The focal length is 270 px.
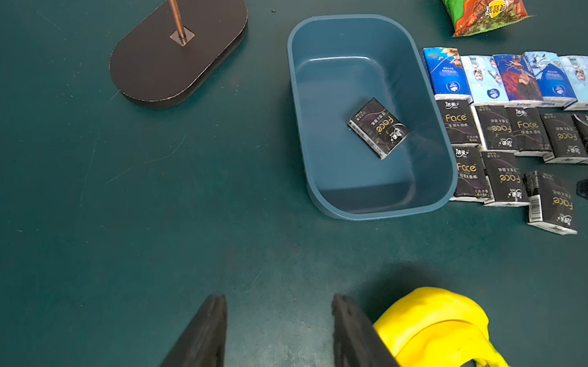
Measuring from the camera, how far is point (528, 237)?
355 millimetres

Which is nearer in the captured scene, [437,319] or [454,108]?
[437,319]

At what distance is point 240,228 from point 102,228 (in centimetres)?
15.0

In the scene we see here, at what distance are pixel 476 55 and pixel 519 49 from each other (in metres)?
0.078

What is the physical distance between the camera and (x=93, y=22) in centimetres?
36.2

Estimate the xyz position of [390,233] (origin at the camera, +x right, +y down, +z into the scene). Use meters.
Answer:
(0.113, 0.054, 0.335)

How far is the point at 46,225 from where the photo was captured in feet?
0.955

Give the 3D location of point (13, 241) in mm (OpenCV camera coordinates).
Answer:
(-299, 57, 283)

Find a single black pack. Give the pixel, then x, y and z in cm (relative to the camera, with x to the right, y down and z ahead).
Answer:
(551, 202), at (30.6, 2.0, 34.6)

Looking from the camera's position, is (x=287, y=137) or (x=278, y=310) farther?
(x=287, y=137)

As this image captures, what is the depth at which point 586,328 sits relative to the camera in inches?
13.12

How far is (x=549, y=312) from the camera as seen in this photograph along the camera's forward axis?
334 mm

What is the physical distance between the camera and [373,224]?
0.335 metres

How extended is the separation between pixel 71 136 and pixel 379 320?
1.294 feet

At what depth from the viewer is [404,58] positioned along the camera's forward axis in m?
0.349

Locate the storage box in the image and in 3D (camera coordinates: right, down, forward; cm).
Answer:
(350, 18), at (7.2, -19.7, 33.6)

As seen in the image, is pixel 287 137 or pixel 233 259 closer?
pixel 233 259

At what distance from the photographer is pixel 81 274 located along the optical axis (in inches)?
11.17

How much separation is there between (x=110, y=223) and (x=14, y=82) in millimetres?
228
